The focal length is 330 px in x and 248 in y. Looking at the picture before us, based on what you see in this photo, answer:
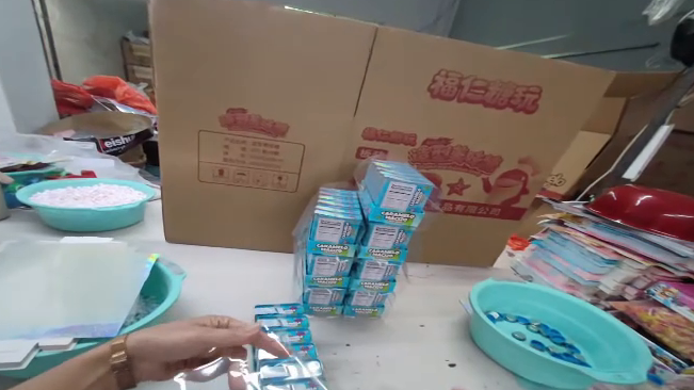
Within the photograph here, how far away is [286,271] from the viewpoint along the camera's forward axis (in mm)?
791

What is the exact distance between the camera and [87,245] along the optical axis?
0.59 metres

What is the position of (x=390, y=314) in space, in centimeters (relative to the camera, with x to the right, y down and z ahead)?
(9.5, 34.4, 68.2)

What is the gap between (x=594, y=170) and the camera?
125.3 cm

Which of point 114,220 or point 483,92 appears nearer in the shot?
point 483,92

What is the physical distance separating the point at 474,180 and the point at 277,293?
61.8 cm

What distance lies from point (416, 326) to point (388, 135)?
1.855 ft

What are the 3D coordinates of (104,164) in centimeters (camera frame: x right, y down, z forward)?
(-116.1, -18.8, 158.5)

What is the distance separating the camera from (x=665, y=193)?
0.82m

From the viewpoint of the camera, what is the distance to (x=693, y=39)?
903 mm

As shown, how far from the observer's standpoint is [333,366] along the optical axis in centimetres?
51.8

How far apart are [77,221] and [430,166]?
3.036 ft

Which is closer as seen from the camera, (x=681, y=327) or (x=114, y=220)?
(x=681, y=327)

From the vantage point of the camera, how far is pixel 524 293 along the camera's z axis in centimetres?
72.9

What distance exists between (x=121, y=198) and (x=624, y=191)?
1.38 meters

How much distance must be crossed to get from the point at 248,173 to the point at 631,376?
0.87m

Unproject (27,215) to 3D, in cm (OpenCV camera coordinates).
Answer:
(-91.2, 7.7, 90.7)

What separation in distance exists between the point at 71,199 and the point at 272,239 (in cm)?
62.7

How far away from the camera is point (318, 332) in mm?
615

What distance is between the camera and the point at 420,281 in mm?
887
